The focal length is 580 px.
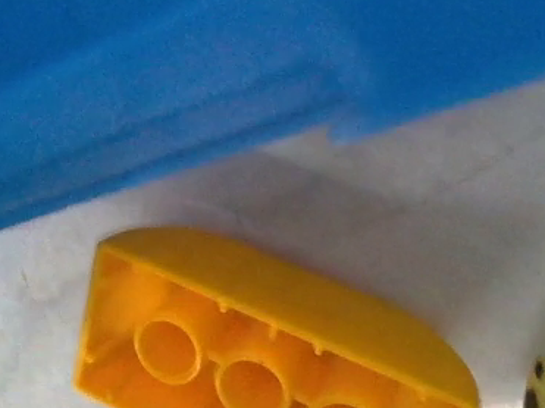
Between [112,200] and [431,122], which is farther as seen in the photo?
[112,200]

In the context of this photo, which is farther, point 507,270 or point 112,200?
point 112,200

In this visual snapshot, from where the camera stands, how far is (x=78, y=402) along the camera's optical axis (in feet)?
0.459

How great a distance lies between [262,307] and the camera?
91 millimetres

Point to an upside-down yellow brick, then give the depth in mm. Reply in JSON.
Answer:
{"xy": [278, 374], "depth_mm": 93}

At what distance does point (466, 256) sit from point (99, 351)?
0.219ft

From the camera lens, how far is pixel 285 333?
94 mm

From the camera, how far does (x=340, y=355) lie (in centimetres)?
9.3

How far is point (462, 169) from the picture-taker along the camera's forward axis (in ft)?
0.317

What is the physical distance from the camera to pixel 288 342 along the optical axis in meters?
0.094

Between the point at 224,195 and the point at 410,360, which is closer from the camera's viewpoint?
the point at 410,360

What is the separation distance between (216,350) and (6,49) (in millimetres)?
76

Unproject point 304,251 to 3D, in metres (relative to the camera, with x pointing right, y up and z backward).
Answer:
(0.006, -0.009, -0.110)

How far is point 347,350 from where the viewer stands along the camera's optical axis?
0.087 meters

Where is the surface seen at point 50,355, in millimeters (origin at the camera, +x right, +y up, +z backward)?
(-54, -37, -139)

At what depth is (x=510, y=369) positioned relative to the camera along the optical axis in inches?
4.07

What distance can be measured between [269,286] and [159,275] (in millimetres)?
19
